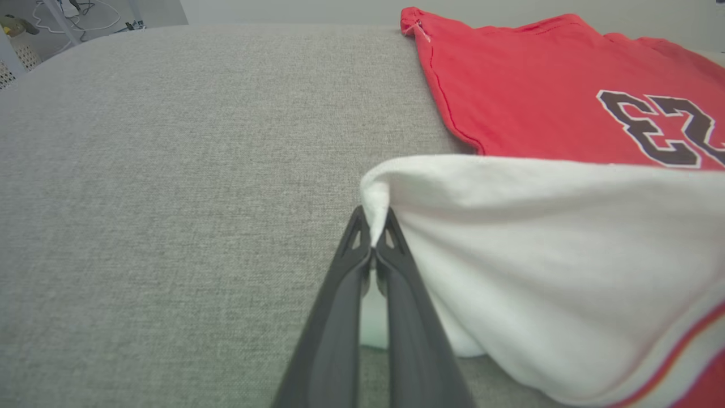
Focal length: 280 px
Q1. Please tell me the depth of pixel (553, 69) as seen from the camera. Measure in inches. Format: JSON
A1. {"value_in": 9.3}

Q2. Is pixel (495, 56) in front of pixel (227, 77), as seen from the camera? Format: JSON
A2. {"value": false}

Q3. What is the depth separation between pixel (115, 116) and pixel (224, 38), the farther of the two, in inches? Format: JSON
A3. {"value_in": 3.4}

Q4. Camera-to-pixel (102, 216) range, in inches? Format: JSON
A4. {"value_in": 5.2}

